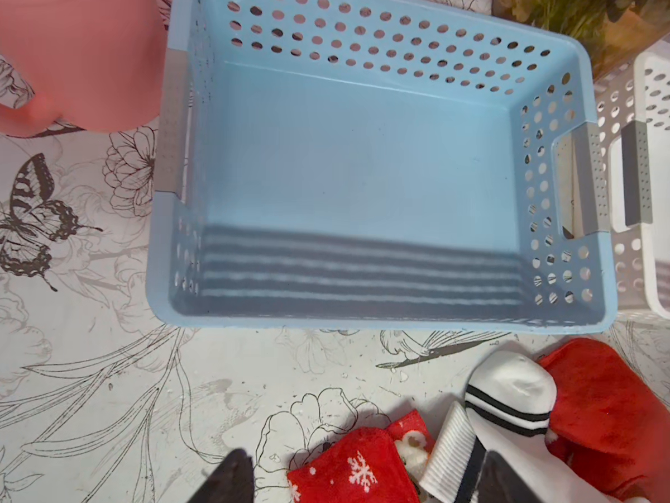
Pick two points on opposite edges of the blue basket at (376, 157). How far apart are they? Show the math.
Real size ≈ 29.6 cm
Edge pixels: (159, 139), (599, 148)
Size in pixels = sqrt((599 - 159)^2 + (148 - 139)^2) = 440 px
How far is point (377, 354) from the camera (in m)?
0.296
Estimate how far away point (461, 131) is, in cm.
34.8
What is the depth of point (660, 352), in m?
0.371
